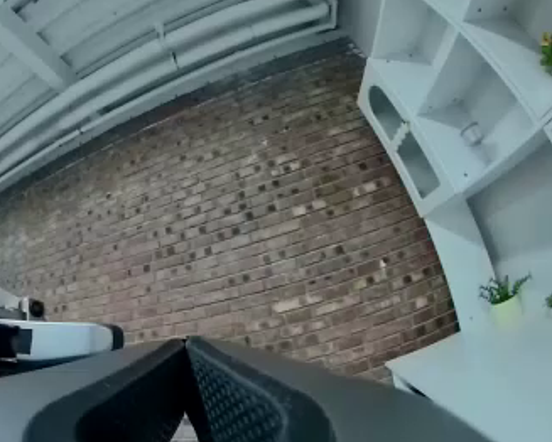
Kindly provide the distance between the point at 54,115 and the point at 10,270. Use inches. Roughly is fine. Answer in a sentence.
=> A string stretched from the point at 54,115 to the point at 10,270 would measure 49 inches.
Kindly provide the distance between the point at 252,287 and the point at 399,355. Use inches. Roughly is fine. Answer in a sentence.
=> A string stretched from the point at 252,287 to the point at 399,355 would measure 29 inches.
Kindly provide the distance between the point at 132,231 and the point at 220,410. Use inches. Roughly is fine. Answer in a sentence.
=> A string stretched from the point at 132,231 to the point at 220,410 would measure 56 inches.
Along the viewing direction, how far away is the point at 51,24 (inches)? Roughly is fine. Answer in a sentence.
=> Relative to the camera, the point at 51,24 sits at a depth of 35 inches.
